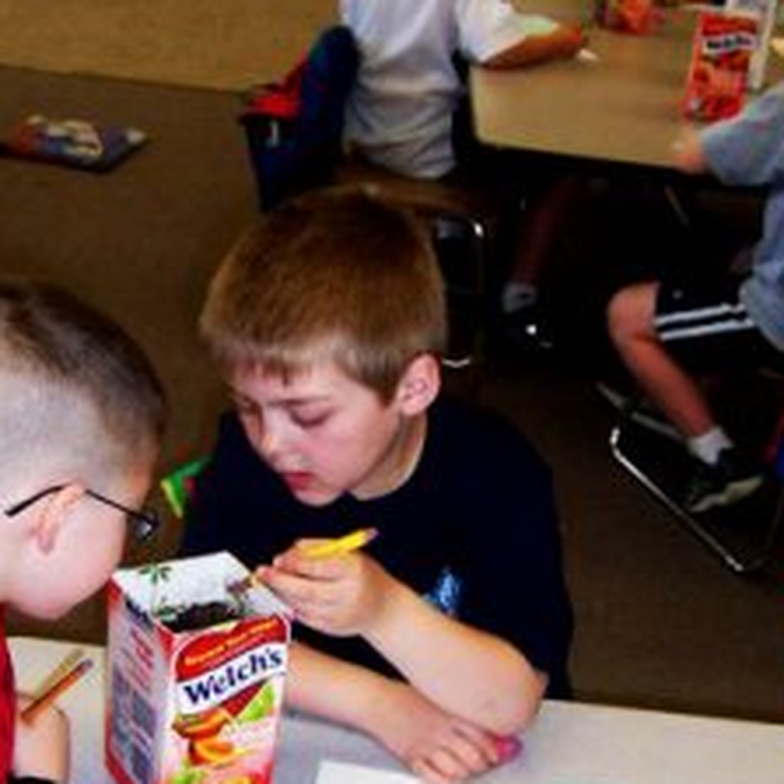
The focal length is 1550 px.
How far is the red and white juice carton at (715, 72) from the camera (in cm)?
305.1
